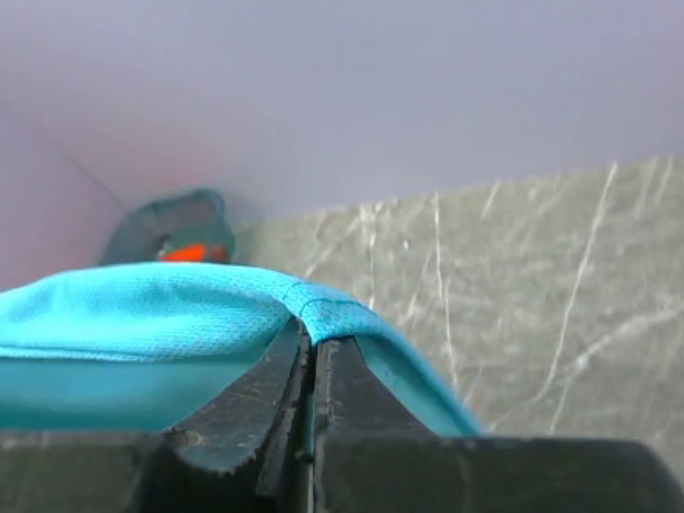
**What's the camera depth reading for point (547, 44), in metres? No need to be exact. Tell me briefly.**
Maybe 0.65 m.

**Tell me whether point (401, 195) is closer to the camera than point (576, 268). Write 1 for yes and 0 for no.**
0

**For point (381, 266) and point (486, 354), whose distance to the camera is larger? Tell me briefly.**
The more distant is point (381, 266).

**Point (428, 337): less than 0.3 m from camera? Write 1 for yes and 0 for no.**
0

**depth of point (301, 170)
[metres] No need to be exact. Tell me briefly.**
Looks like 0.93 m.

